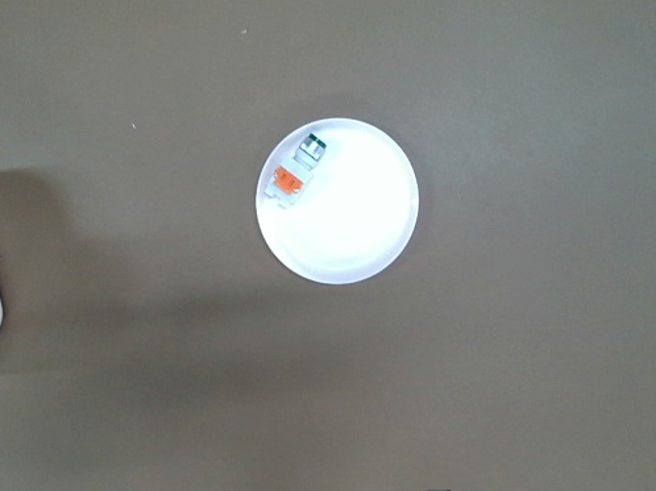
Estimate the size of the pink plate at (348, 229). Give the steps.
True size ≈ 18.5 cm
Edge pixels: (337, 119), (337, 283)
Size in pixels = 283 - 119 = 164 px
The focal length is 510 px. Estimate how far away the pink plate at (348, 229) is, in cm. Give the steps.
Distance = focal length × true size / size in pixels = 510 × 18.5 / 164 = 57.5 cm
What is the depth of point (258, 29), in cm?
56.4
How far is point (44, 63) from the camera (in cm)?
59.6
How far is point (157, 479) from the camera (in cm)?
69.7
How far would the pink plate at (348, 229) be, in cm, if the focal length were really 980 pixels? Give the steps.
Distance = focal length × true size / size in pixels = 980 × 18.5 / 164 = 110.5 cm
